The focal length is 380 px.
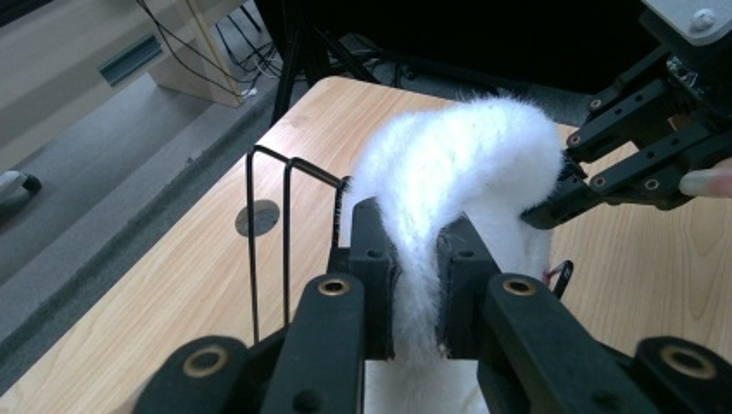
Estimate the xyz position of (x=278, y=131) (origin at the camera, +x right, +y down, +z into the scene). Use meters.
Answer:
(-0.113, -0.097, 0.483)

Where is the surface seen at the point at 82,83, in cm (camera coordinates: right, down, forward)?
(-83.3, -36.3, 108.8)

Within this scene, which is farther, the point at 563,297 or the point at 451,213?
the point at 563,297

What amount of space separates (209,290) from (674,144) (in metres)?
0.357

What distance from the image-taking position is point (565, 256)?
316 millimetres

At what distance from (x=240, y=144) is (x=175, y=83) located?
1.855 feet

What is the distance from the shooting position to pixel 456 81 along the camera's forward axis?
1.410 metres

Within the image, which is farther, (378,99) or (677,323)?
(378,99)

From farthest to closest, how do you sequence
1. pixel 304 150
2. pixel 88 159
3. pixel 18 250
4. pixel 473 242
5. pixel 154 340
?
pixel 88 159
pixel 18 250
pixel 304 150
pixel 154 340
pixel 473 242

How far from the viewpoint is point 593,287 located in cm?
29.7

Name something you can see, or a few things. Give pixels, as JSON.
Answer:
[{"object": "fur", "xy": [449, 181]}]

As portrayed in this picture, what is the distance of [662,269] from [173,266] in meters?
0.438

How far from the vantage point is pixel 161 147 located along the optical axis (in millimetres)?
1474

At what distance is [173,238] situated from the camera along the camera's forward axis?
398mm

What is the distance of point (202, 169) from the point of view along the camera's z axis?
1357mm

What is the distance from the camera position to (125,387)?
308mm

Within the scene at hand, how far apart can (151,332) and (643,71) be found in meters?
0.407

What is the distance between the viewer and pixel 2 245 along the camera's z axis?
4.211 feet
